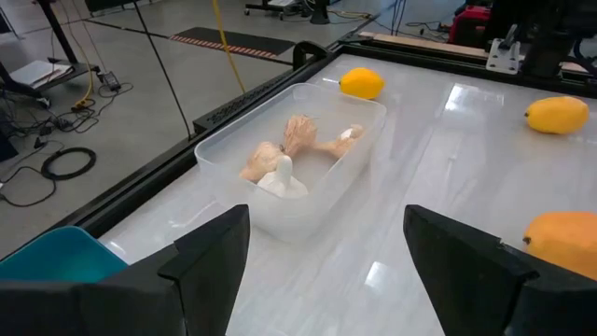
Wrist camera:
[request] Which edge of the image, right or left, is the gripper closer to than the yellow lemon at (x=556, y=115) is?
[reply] left
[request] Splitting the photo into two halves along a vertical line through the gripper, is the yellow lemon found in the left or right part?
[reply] right
